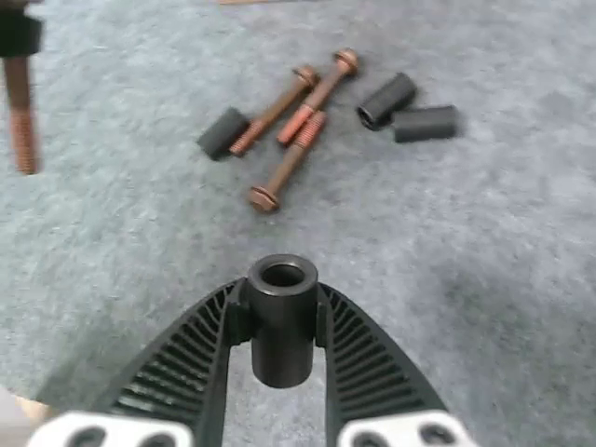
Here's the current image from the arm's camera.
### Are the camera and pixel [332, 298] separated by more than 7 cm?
Yes

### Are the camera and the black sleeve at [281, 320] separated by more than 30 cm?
No

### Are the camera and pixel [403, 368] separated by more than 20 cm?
No

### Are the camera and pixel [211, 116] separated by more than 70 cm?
No

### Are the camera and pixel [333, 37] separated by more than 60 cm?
No

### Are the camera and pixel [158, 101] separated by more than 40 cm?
No

